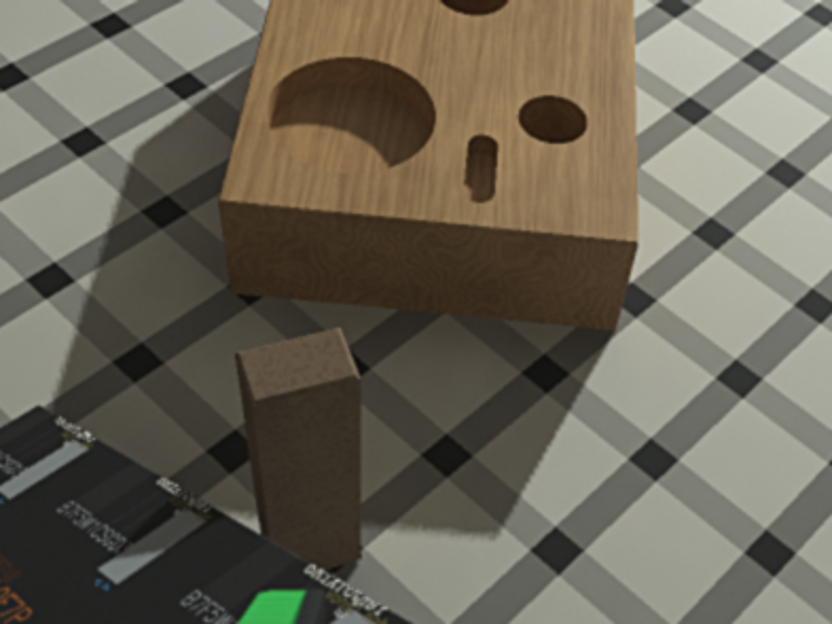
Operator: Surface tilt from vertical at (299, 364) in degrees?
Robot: 90
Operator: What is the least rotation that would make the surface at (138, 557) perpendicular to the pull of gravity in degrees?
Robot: 34
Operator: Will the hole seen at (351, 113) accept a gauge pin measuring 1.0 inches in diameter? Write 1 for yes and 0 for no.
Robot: 1
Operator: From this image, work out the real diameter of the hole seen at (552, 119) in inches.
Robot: 0.8
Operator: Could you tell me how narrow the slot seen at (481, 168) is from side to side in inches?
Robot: 0.3
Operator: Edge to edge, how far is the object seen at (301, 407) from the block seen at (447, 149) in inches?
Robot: 2.6
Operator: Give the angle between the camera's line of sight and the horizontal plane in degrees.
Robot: 51
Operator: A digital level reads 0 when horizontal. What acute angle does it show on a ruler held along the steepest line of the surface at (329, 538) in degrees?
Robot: 90
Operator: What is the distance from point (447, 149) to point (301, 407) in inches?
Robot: 4.7
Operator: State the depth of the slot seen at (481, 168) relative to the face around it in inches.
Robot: 0.3
